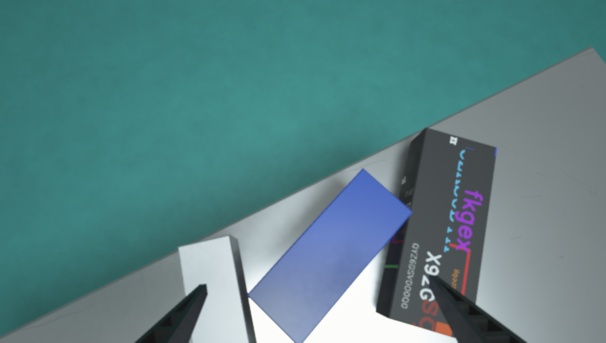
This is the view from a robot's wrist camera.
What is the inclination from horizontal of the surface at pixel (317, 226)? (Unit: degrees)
0
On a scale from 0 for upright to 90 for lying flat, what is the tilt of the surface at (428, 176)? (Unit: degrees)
90
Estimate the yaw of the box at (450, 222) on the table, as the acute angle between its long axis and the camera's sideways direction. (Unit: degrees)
74
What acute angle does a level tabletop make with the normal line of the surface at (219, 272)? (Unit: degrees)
90
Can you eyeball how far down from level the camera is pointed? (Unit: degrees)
75
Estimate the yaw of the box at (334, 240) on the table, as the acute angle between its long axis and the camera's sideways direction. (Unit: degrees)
47
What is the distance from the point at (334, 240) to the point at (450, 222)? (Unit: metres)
0.08
